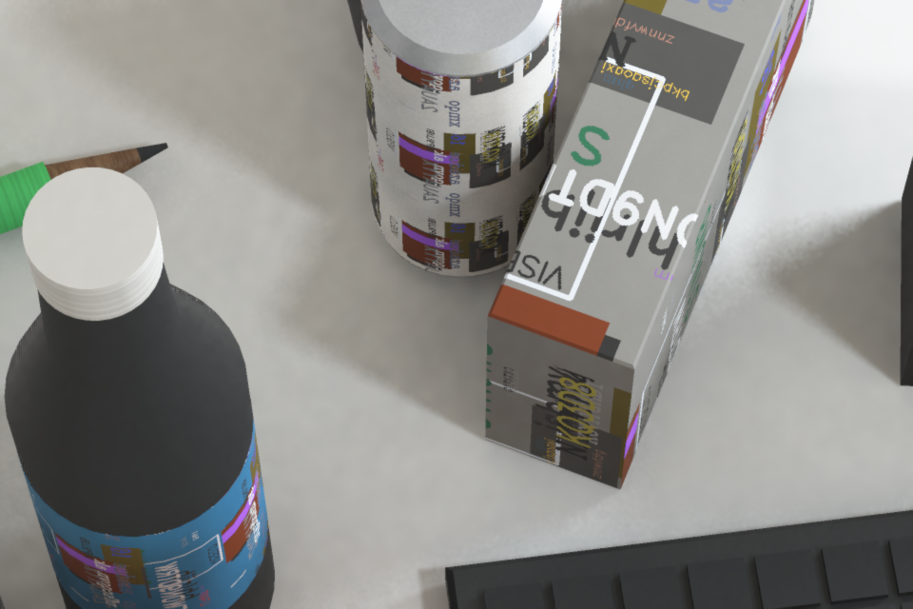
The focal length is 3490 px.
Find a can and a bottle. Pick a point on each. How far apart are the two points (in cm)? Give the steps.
Can: pixel (459, 125), depth ≈ 93.0 cm
Bottle: pixel (133, 414), depth ≈ 82.5 cm
Difference across the image ≈ 10.7 cm
Depth difference = 93.0 − 82.5 = 10.5 cm
Total distance = √(difference across the image² + depth difference²) = √(10.7² + 10.5²) = 15.0 cm
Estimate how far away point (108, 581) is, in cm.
90.2
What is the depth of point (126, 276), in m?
0.770
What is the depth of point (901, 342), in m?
1.012
